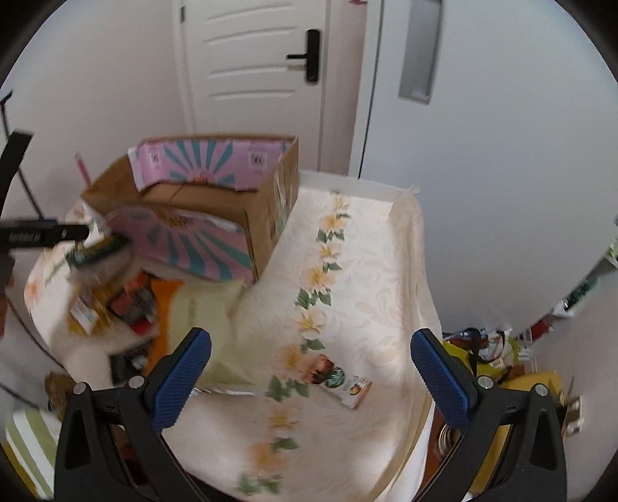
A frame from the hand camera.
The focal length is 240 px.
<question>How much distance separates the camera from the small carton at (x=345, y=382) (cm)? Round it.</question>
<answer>20 centimeters</answer>
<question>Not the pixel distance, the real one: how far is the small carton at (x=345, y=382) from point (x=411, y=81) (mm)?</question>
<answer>355 millimeters</answer>
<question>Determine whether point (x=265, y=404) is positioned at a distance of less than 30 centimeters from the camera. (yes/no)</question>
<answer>yes</answer>
